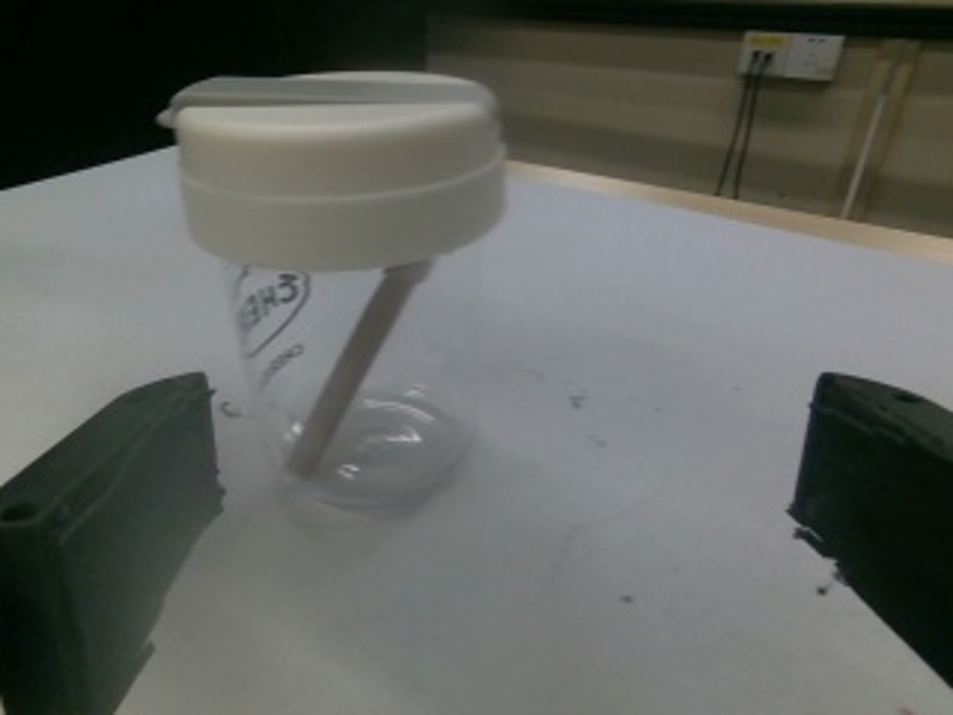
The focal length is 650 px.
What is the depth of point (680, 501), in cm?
19.9
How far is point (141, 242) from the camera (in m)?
0.390
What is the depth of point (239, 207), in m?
0.137
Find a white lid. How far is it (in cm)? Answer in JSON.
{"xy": [329, 186], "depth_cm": 13.2}
